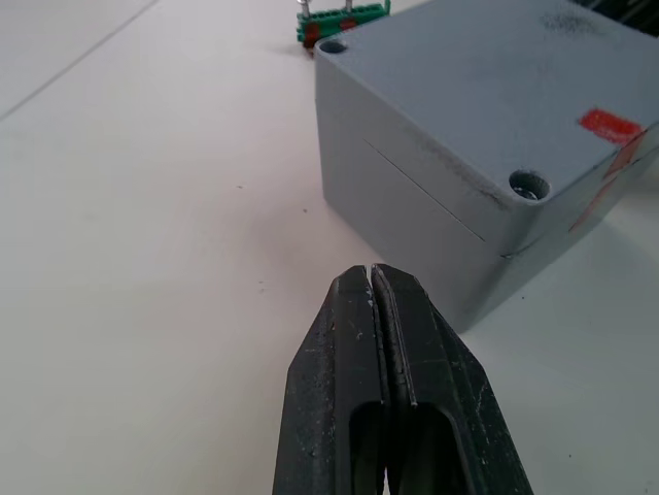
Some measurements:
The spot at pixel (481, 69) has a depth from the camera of 4.1 inches.
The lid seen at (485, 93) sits 3.8 inches from the camera.
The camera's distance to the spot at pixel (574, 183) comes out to 3.2 inches.
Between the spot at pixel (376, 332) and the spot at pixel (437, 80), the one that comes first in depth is the spot at pixel (376, 332).
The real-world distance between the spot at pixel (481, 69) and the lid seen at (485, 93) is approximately 0.4 inches.
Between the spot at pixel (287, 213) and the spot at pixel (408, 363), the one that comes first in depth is the spot at pixel (408, 363).
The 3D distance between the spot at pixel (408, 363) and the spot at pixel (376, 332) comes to 0.4 inches.
